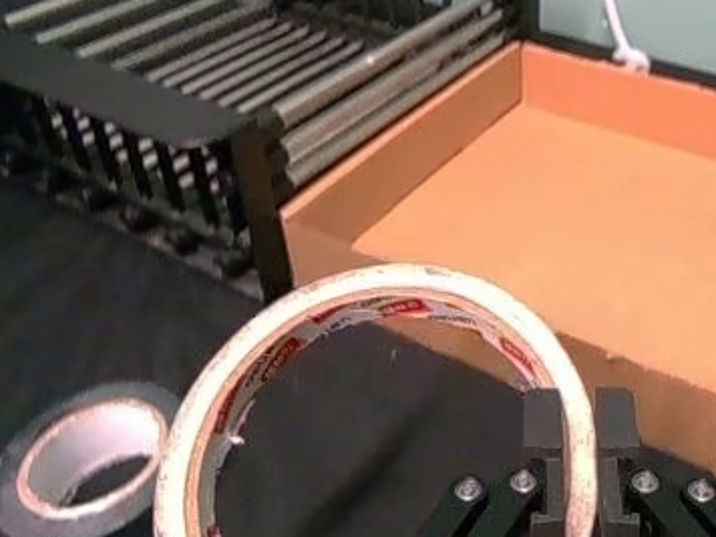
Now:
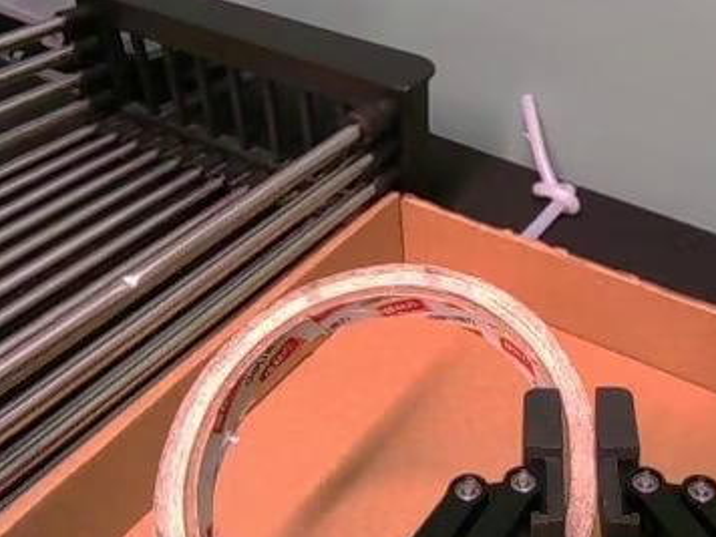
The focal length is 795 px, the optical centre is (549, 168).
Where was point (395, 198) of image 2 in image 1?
[517, 46]
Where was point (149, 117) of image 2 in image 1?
[316, 12]
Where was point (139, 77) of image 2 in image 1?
out of view
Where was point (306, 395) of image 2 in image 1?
[464, 171]
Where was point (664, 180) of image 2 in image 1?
[715, 46]
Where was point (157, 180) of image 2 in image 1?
[329, 52]
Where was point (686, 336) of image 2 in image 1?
out of view
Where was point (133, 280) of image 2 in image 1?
[369, 62]
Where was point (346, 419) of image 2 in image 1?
[495, 183]
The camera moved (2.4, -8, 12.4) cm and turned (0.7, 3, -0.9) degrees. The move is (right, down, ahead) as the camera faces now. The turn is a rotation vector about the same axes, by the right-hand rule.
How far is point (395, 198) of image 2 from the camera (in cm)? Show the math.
Same point in image 1: (517, 46)
Lens distortion: small
With the camera's turn undone = (517, 46) rotated by (-0.7, -3, 0.9) degrees = (477, 55)
Parallax in y = 55 - 198 = -143 px
Pixels from centre = 55 - 168 = -113 px
Depth = (focal length · move down - pixels from centre · move ahead) / parallax = (795 · (-8) - (-113) · 12.4) / (-143) = (-6360 - (-1401.2)) / (-143) = -4958.8 / (-143) = 34.7 cm
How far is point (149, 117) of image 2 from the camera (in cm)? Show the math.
Same point in image 1: (316, 12)
Lens distortion: small
With the camera's turn undone = (316, 12) rotated by (-0.7, -3, 0.9) degrees = (273, 16)
Parallax in x = 273 - 149 = 124 px
Pixels from centre = 273 - 549 = -276 px
Depth = (focal length · move right - pixels from centre · move ahead) / parallax = (795 · 2.4 - (-276) · 12.4) / 124 = (1908 - (-3422.4)) / 124 = 5330.4 / 124 = 43.0 cm
